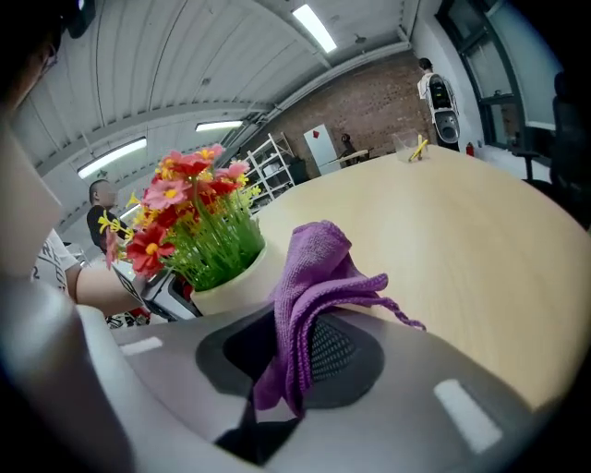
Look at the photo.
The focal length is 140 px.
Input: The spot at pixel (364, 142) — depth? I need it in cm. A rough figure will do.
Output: Maybe 288 cm.
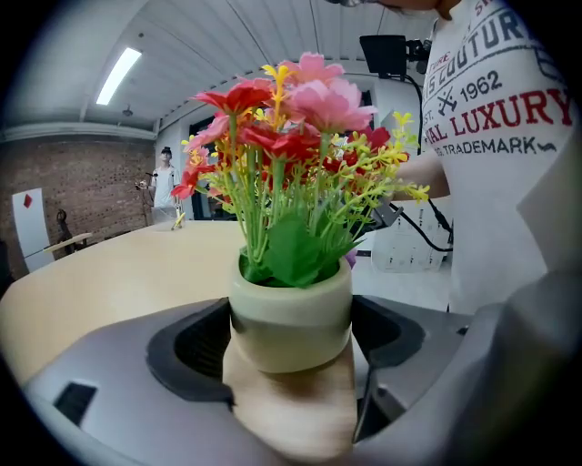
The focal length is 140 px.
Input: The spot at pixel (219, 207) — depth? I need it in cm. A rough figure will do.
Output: Maybe 284 cm.
